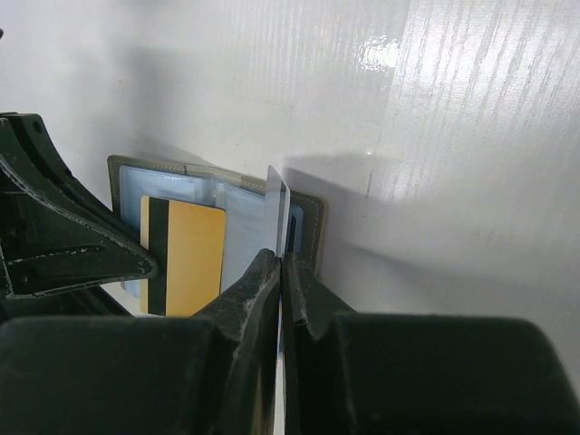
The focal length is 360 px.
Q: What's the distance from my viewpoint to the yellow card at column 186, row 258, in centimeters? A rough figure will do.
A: I'd say 22 cm.
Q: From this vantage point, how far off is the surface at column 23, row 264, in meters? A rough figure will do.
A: 0.20 m or so.
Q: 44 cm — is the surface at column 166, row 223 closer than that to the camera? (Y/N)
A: Y.
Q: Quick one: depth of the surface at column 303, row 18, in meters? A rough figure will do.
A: Its depth is about 0.16 m.
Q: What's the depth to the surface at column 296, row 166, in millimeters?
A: Looks like 182 mm.
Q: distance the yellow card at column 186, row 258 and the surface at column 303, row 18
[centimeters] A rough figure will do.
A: Looks like 15 cm.
